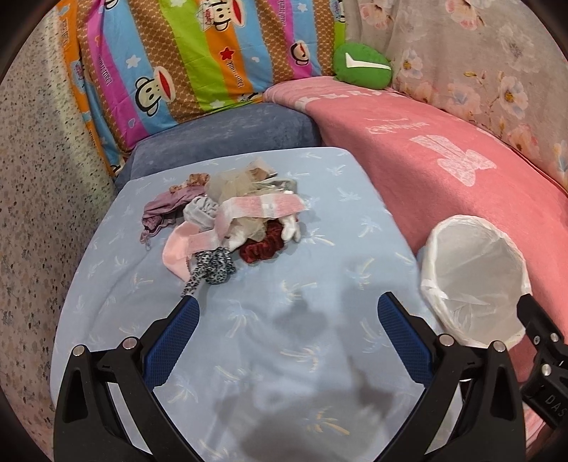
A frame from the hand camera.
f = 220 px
What depth does the camera see the spot at [229, 164] at?

512 millimeters, roughly.

What depth does the camera see the spot at [406, 389] at?

172 millimeters, roughly.

What depth does the camera see the spot at [220, 67] at?

741 millimeters, roughly.

What depth does the camera see the spot at [308, 112] at?

747 millimeters, roughly.

